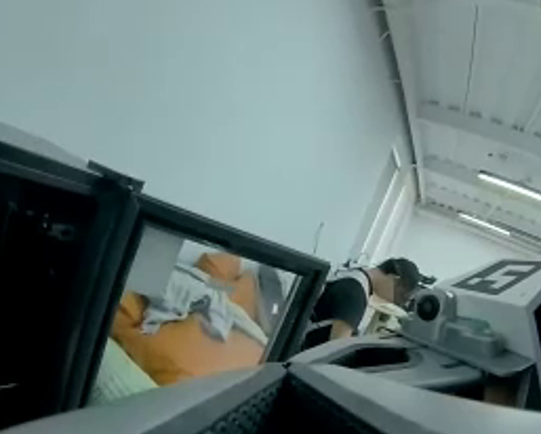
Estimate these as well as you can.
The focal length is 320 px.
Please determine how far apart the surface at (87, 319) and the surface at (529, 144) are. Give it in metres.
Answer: 4.066 metres
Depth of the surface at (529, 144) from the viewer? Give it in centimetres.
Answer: 285.6 centimetres
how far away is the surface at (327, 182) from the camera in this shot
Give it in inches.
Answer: 93.9 inches
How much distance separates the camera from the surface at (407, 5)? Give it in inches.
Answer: 80.1 inches
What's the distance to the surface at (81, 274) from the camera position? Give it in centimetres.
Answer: 43.4 centimetres
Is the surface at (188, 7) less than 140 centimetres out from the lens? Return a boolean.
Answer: True
